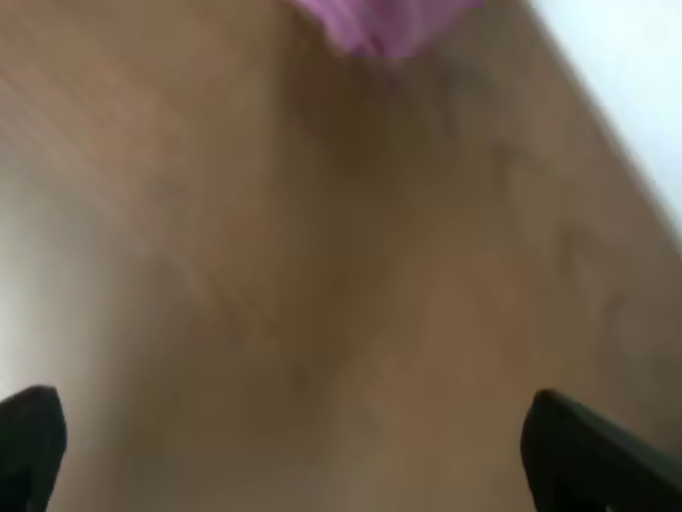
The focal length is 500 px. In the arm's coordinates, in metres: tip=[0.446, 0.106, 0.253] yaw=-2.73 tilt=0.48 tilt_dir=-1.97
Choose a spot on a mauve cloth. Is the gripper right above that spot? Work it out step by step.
Mauve cloth: pixel (383, 2)
Spot straight below the gripper: (150, 236)
Gap right in the picture ≈ 0.128 m
Gap up in the picture ≈ 0.143 m
Picture right, in the arm's axes = (cos(yaw), sin(yaw)) = (cos(-2.73), sin(-2.73)) = (-0.916, -0.400)
Picture up, in the arm's axes = (-sin(yaw), cos(yaw)) = (0.400, -0.916)
Move = gap right × picture right + gap up × picture up = 0.128 × (-0.916, -0.400) + 0.143 × (0.400, -0.916) = (-0.060, -0.182) m
Goal = tip + move = (0.446, 0.106) + (-0.060, -0.182) = (0.386, -0.076) m
Distance to move = √((-0.060)² + (-0.182)²) = 0.192 m
Lined up (within 0.02 m)? 0.192 ≥ 0.02, so no
